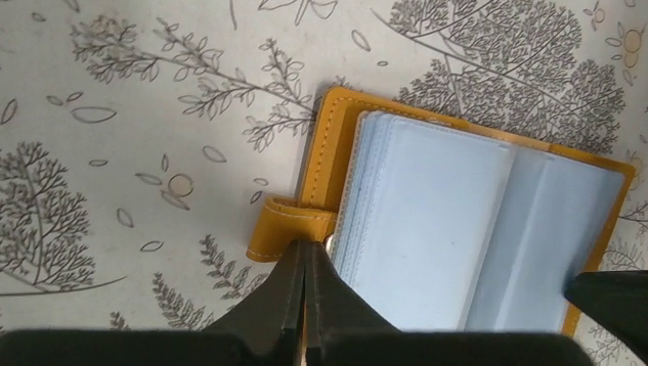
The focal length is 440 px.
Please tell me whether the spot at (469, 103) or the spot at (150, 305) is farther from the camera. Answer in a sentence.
Comparing the spot at (150, 305) and the spot at (469, 103), the more distant object is the spot at (469, 103).
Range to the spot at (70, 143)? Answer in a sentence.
The picture puts the spot at (70, 143) at a depth of 0.12m.
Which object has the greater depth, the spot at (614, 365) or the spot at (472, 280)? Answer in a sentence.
Between the spot at (614, 365) and the spot at (472, 280), the greater distance from the camera belongs to the spot at (614, 365).
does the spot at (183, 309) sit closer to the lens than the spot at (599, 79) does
Yes
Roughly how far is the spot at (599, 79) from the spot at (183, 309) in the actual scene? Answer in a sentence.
As the crow flies, the spot at (599, 79) to the spot at (183, 309) is 0.20m.
